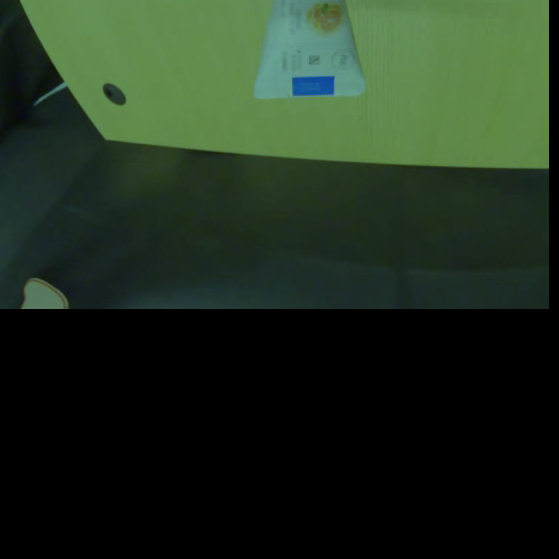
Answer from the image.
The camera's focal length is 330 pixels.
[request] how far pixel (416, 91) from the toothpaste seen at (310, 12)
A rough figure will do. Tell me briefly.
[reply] It's about 12 in.
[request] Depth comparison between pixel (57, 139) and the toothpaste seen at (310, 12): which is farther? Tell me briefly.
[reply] That would be pixel (57, 139).
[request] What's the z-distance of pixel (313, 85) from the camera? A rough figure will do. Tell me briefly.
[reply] Depth: 5 in.
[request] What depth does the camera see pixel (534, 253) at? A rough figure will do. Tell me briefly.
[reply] It's 13 in away.
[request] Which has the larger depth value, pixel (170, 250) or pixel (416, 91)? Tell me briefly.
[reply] My answer is pixel (170, 250).
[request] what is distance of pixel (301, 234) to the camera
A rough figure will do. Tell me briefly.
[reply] Close to 17 in.
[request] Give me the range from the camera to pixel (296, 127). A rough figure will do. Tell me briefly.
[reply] I'd estimate 19 in.
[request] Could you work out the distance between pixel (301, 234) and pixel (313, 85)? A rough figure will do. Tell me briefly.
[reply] That's roughly 14 in.
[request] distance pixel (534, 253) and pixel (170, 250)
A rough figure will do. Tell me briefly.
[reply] 21 in
